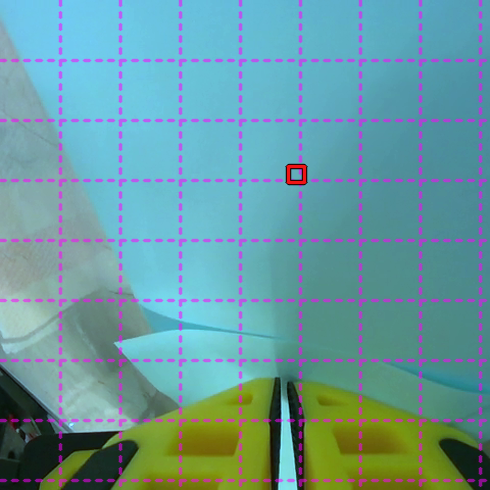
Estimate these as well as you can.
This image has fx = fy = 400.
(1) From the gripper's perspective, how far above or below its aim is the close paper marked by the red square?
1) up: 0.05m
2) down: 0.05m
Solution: 1
